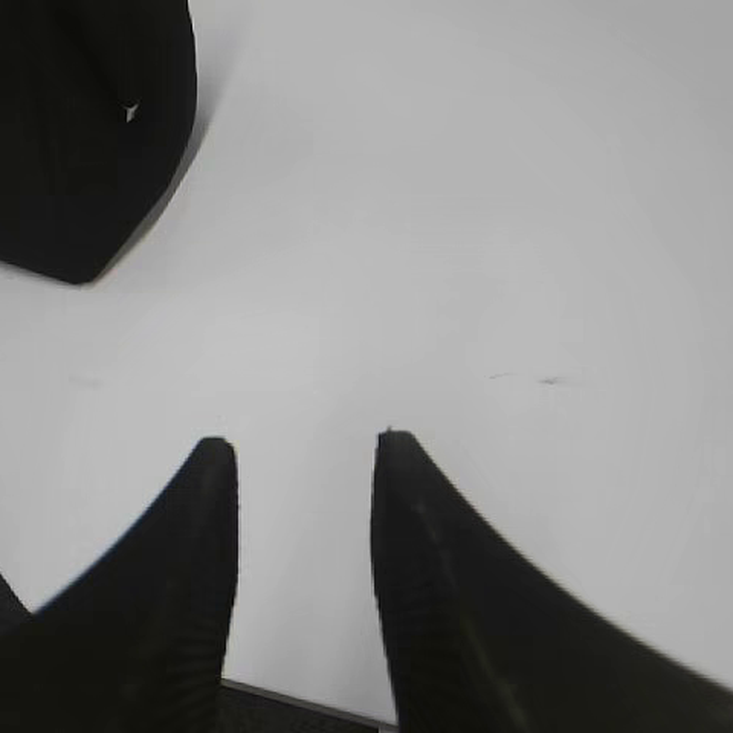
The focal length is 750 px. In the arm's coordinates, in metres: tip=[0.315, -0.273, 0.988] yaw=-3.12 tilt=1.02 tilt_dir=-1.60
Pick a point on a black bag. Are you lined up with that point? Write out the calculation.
Black bag: pixel (43, 138)
Going straight down, the gripper lands at: (260, 704)
Gap right in the picture ≈ -0.109 m
Gap up in the picture ≈ 0.231 m
Picture right, in the arm's axes = (cos(yaw), sin(yaw)) = (cos(-3.12), sin(-3.12)) = (-1.000, -0.022)
Picture up, in the arm's axes = (-sin(yaw), cos(yaw)) = (0.022, -1.000)
Move = gap right × picture right + gap up × picture up = -0.109 × (-1.000, -0.022) + 0.231 × (0.022, -1.000) = (0.114, -0.229) m
Target = tip + move = (0.315, -0.273) + (0.114, -0.229) = (0.429, -0.502) m
Distance to move = √(0.114² + (-0.229)²) = 0.256 m
Lined up (within 0.02 m)? 0.256 ≥ 0.02, so no
